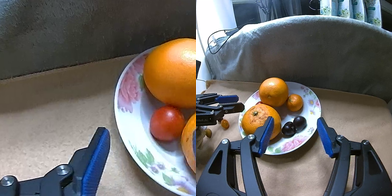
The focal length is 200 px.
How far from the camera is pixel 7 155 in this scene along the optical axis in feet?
0.540

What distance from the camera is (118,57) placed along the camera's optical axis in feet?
0.685

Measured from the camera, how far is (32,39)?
0.503 ft

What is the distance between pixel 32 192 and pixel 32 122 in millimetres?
109

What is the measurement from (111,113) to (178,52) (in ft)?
0.279

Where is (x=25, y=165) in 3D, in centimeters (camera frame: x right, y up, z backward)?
(-6.7, -5.9, -16.1)

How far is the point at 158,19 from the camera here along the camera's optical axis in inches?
7.06

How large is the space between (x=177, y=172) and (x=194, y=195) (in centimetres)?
2.5

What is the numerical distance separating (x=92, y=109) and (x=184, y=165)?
9.9 cm

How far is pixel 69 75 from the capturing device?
20.0cm

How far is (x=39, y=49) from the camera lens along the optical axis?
164 millimetres

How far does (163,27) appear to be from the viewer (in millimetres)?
191

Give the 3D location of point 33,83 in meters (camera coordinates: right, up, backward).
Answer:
(-0.067, 0.013, -0.194)

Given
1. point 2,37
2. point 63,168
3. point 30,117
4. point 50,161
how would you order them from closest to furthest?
point 63,168 → point 2,37 → point 50,161 → point 30,117

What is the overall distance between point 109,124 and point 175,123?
0.202 feet

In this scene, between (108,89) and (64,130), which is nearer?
(64,130)

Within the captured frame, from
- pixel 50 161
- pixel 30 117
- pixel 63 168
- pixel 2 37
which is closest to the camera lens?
pixel 63 168

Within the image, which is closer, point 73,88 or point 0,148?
point 0,148

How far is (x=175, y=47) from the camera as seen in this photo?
14.8cm

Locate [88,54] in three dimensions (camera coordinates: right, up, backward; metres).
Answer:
(-0.010, 0.042, -0.190)

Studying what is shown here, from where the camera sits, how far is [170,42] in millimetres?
157

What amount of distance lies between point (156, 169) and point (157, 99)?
0.066m

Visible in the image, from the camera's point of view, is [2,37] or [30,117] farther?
[30,117]
